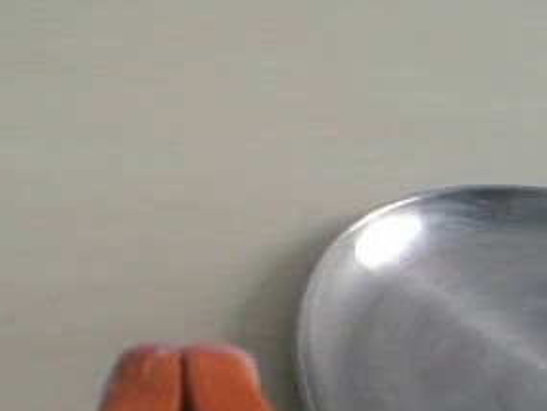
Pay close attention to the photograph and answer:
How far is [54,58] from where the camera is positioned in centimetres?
53.8

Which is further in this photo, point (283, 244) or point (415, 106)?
point (415, 106)

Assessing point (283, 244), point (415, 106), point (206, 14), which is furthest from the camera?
point (206, 14)

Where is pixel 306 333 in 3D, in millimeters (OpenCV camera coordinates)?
(12, 49, 366)

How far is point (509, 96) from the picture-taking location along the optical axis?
579 mm

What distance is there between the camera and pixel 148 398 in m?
0.101

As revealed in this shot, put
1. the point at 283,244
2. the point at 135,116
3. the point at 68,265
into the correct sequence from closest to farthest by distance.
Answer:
the point at 68,265
the point at 283,244
the point at 135,116

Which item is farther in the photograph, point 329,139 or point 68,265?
point 329,139

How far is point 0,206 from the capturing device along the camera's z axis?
0.421 meters

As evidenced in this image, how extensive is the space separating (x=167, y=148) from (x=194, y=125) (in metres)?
0.029

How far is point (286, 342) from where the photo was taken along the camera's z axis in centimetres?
38.0

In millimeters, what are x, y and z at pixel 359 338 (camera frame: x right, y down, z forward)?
(34, 53, 383)

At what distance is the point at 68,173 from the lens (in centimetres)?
44.9

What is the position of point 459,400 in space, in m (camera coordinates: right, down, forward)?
(0.069, 0.073, 0.368)

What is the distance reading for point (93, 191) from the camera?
44.1 cm

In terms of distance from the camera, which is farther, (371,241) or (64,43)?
(64,43)

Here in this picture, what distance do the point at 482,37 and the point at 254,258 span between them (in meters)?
0.299

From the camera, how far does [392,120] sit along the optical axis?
0.538m

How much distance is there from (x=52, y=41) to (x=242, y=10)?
0.449 ft

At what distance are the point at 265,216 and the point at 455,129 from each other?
0.148 m

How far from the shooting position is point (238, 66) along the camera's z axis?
56.2cm

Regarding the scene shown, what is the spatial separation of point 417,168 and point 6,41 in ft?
0.819

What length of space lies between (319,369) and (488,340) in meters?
0.082
